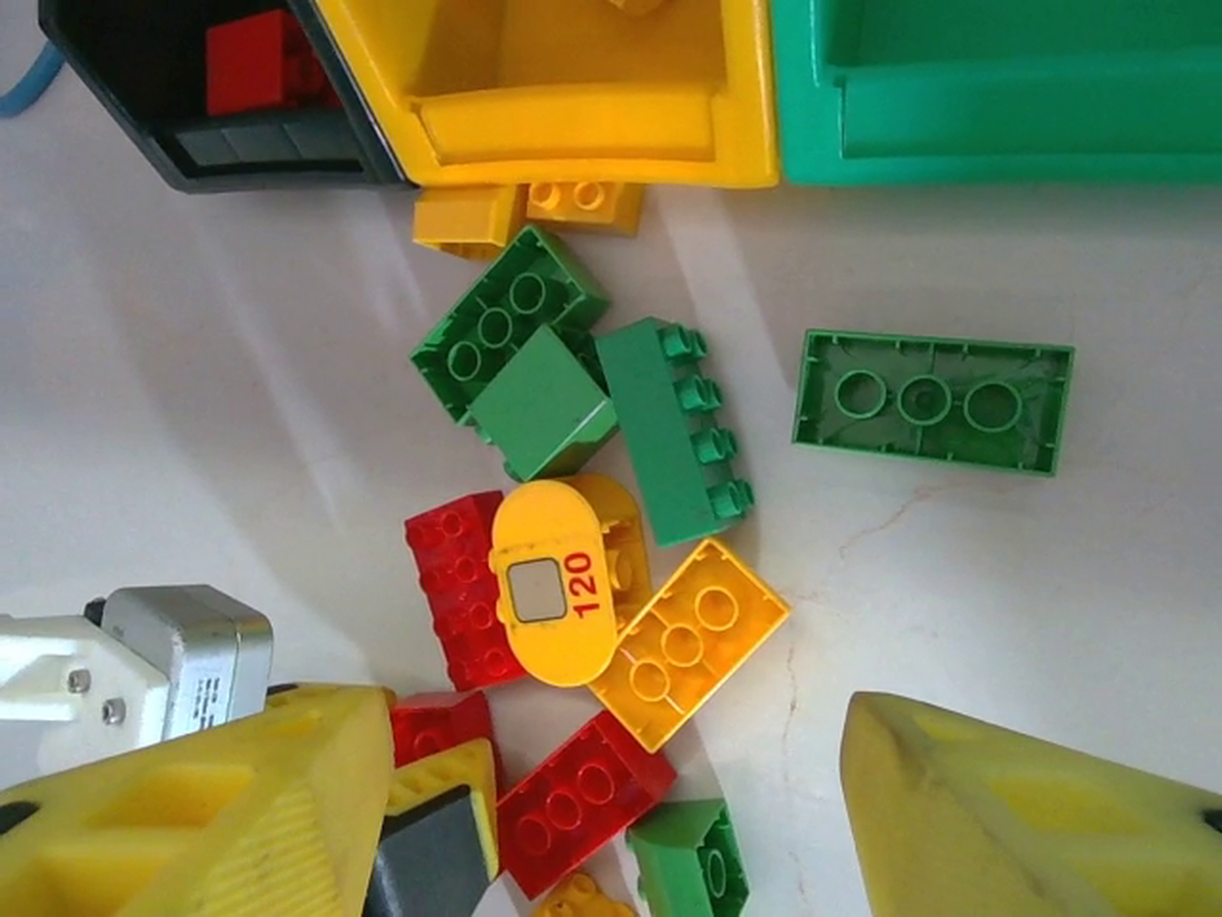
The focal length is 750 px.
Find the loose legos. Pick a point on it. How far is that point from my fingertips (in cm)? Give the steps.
Where the fingertips would meet: at (618, 727), depth ≈ 9.4 cm
Loose legos: at (688, 640), depth ≈ 22.4 cm
Forward = object depth - fingertip depth = 22.4 - 9.4 = 13.0 cm
Right of the fingertips ≈ 2.3 cm
Down from the fingertips ≈ 2.1 cm
Distance = sqrt(forward^2 + right^2 + down^2) = sqrt(13.0^2 + 2.3^2 + 2.1^2) = 13.4 cm
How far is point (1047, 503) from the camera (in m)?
0.199
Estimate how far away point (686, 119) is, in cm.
19.3
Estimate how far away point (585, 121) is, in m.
0.206
